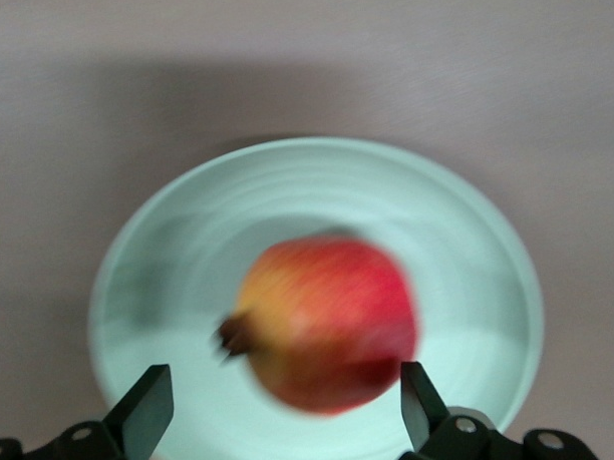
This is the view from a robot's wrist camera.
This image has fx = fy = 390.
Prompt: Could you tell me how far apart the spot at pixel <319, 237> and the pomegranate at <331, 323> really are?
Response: 6.1 cm

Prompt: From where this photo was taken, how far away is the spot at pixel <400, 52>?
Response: 17.7 cm

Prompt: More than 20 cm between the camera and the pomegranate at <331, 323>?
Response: Nope

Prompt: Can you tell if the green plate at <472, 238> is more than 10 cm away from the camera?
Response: Yep

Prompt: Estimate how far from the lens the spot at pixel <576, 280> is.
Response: 21.0 cm

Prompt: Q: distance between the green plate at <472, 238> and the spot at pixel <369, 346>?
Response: 8.2 cm

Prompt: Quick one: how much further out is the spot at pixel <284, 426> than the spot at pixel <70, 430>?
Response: 13.7 cm

